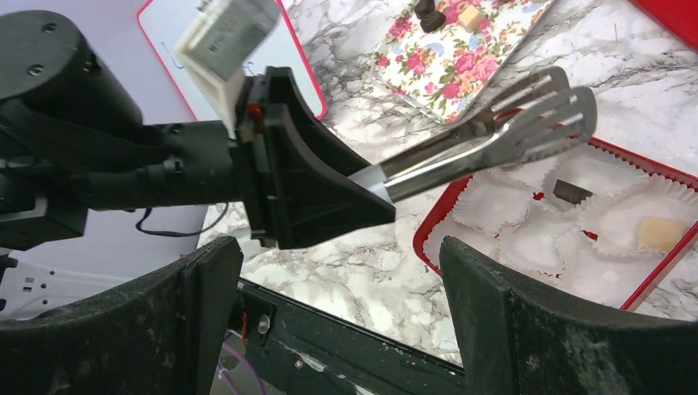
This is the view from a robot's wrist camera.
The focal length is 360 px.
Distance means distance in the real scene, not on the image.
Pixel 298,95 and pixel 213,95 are 77 millimeters apart.
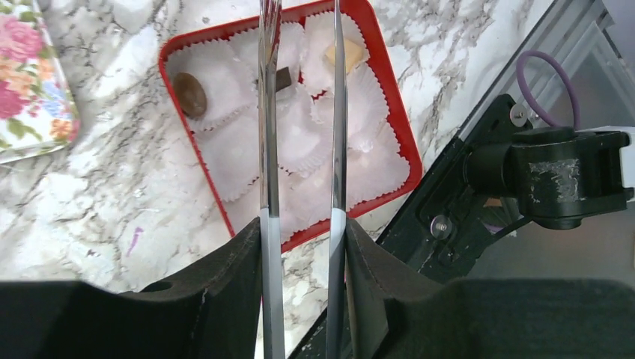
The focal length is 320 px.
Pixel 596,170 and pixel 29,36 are 459 millimeters apart.
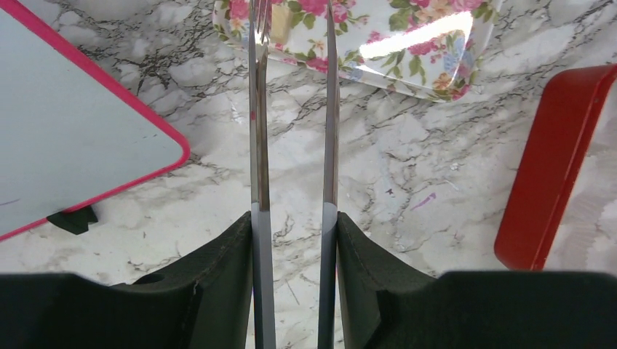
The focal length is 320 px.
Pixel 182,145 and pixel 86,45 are 131 millimeters apart.
